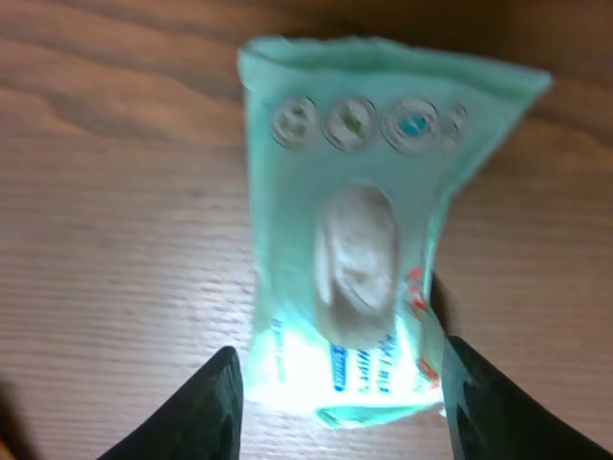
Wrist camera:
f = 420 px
Query: Figure out the distance from the fingertips to the teal packet at [382, 116]. Give it in inches.
Result: 2.7 inches
